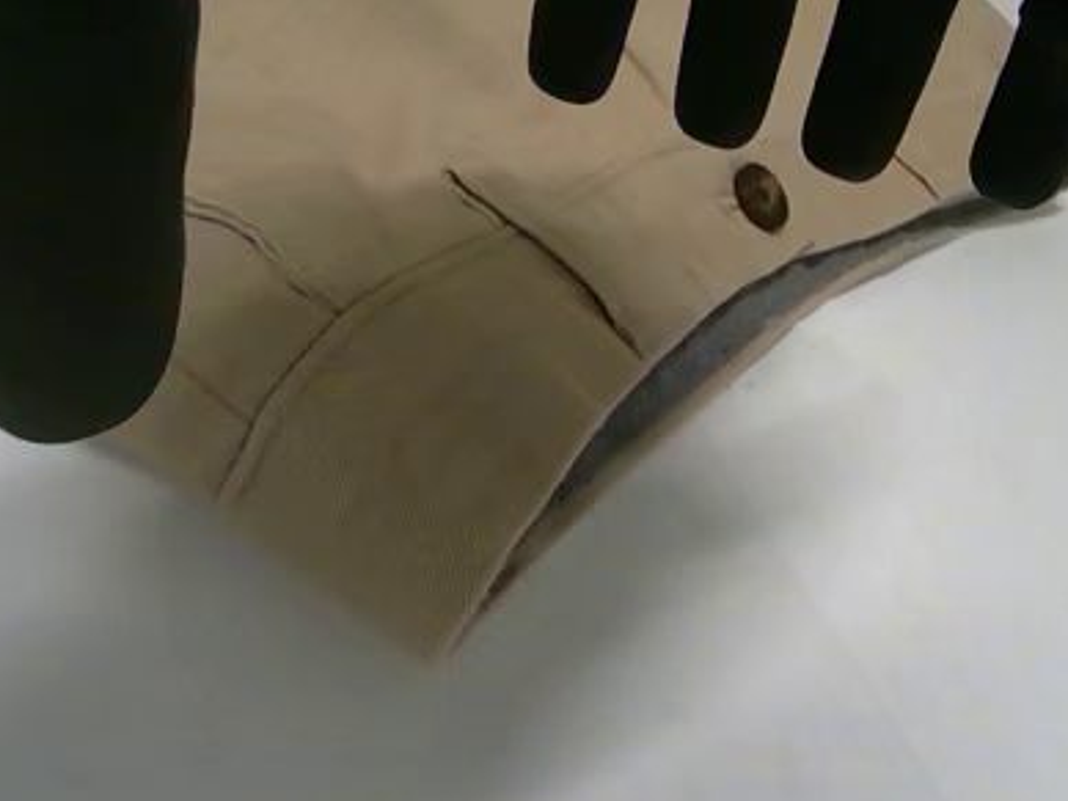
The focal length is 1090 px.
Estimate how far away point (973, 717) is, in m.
0.23
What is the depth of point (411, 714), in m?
0.17
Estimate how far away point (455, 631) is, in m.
0.17
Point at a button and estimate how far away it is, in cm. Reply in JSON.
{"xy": [758, 191], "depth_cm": 27.5}
